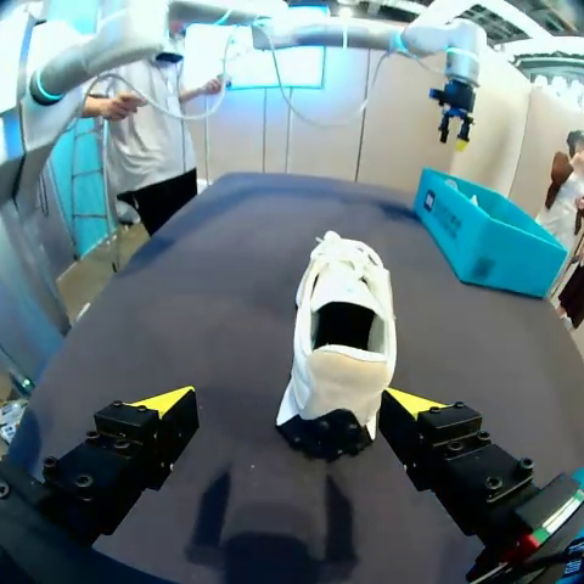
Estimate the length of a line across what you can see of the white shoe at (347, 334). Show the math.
True size ≈ 8.4 cm
Edges: (296, 327), (396, 342)
Apparent size = √((396 - 296)² + (342 - 327)²) = 101 px
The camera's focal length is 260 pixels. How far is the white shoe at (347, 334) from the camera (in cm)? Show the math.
Depth = focal length · true size / apparent size = 260 · 8.4 / 101 = 21.6 cm
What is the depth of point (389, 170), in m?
1.650
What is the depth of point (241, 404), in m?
0.238
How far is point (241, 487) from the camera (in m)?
0.175
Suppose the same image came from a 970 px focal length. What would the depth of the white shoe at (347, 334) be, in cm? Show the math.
Depth = focal length · true size / apparent size = 970 · 8.4 / 101 = 80.7 cm
